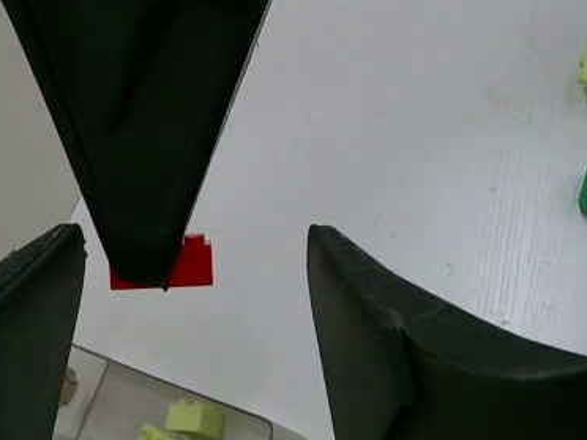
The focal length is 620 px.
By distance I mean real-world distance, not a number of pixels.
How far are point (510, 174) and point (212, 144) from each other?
0.40 metres

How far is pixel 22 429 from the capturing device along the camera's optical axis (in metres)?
0.10

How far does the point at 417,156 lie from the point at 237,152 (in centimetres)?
18.8

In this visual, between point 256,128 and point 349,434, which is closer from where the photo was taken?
point 349,434

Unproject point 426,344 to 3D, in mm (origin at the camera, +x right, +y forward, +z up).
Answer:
(16, 80, -15)

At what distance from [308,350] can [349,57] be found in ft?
0.97

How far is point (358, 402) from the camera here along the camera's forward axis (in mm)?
98

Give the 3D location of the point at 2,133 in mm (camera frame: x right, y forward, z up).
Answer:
(-303, 607, 90)

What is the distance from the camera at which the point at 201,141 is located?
0.13 meters

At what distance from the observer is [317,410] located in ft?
1.56

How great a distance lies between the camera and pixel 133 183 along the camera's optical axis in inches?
5.21

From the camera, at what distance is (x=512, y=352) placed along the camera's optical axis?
0.252ft

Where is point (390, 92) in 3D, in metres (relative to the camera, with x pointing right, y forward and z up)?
(0.089, 0.580, 0.119)

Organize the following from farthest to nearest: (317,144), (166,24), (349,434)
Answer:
(317,144) > (166,24) > (349,434)

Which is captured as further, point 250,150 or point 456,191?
point 250,150

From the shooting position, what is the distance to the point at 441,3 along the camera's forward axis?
60.1 centimetres

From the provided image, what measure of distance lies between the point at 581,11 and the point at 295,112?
10.26 inches

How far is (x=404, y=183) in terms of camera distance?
0.53m

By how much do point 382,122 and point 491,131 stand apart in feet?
0.31

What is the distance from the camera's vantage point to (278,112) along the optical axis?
2.070 ft

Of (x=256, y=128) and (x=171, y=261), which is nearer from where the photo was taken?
(x=171, y=261)

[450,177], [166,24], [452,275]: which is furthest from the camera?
[450,177]

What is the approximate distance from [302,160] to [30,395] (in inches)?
19.50
